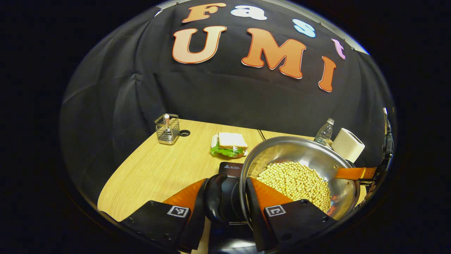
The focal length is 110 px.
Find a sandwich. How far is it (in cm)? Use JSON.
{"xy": [230, 146], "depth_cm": 39.2}
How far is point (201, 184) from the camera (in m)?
0.120
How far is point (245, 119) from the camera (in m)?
0.643
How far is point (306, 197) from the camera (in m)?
0.140
